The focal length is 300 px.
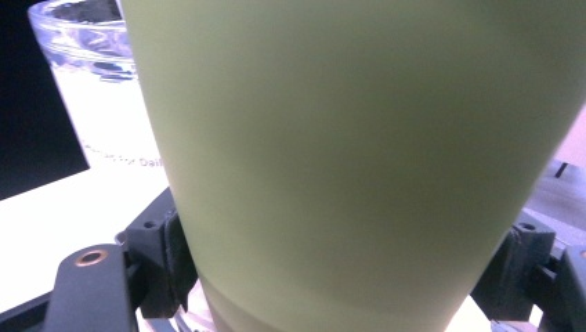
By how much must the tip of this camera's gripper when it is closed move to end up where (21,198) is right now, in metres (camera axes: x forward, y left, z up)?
(0.283, 0.368, -0.037)

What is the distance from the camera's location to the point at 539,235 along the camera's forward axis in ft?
0.214

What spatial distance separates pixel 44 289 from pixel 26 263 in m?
0.048

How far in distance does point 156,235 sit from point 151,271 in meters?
0.010

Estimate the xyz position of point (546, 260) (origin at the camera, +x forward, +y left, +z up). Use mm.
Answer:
(68, -58, -22)

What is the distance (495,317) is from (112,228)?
1.286 ft

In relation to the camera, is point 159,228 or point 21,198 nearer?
point 159,228

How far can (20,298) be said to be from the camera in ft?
0.927

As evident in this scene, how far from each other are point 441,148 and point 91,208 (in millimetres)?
449

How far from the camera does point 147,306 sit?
7.3 cm

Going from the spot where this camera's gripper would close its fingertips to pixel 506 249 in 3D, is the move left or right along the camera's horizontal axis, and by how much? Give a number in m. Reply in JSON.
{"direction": "right", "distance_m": 0.040}

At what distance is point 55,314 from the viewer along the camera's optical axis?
0.050 metres

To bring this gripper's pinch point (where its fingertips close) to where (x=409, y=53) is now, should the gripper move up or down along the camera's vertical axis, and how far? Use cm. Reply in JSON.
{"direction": "up", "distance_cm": 1.9}

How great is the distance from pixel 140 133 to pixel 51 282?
295mm

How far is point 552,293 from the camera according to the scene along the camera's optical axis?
6.5 centimetres

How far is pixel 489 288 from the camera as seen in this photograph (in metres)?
0.074

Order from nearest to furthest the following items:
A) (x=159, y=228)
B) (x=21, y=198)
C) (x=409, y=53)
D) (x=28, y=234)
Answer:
(x=409, y=53) → (x=159, y=228) → (x=28, y=234) → (x=21, y=198)

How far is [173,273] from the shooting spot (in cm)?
7.3

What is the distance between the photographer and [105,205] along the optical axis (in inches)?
15.45

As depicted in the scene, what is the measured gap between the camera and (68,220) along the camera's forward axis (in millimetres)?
367

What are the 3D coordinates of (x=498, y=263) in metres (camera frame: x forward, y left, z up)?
(0.071, -0.049, -0.023)

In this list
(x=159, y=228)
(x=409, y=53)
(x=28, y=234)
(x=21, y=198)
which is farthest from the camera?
(x=21, y=198)

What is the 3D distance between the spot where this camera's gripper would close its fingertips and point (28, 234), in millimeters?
400

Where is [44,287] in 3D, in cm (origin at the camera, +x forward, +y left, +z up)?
(29.3, 24.3, -11.9)

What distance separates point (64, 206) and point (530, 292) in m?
0.473

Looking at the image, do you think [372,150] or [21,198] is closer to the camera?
[372,150]

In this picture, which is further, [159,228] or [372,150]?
[159,228]
